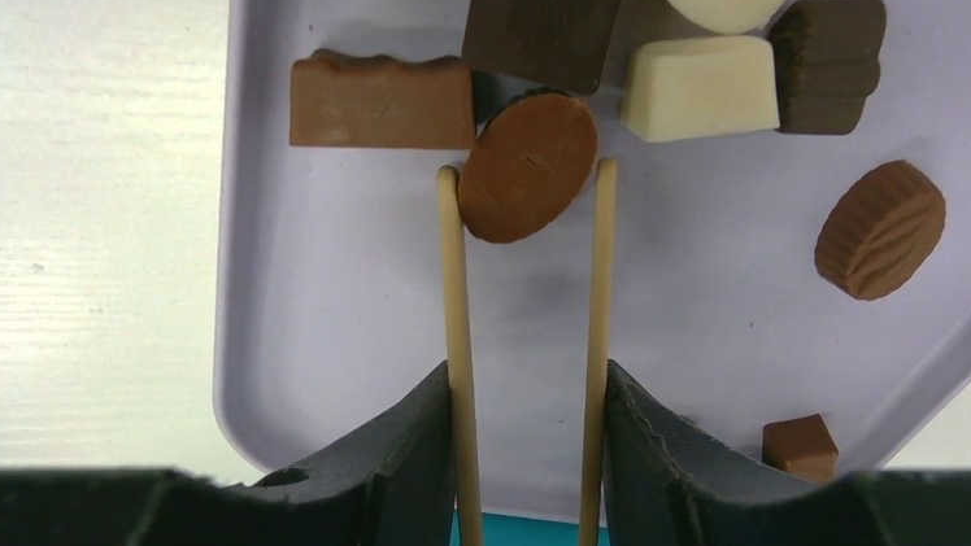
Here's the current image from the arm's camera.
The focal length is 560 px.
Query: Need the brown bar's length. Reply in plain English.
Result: In real life, the brown bar is about 33 millimeters long.
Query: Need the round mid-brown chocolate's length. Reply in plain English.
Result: In real life, the round mid-brown chocolate is about 35 millimeters long.
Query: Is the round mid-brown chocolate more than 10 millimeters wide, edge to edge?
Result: yes
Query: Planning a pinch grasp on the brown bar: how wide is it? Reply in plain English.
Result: The span of the brown bar from edge to edge is 17 millimeters.
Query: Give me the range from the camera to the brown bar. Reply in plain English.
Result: In camera coordinates, the brown bar has a depth of 105 millimeters.
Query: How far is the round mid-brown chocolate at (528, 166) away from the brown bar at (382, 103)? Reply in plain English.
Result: distance from the round mid-brown chocolate to the brown bar is roughly 31 millimeters
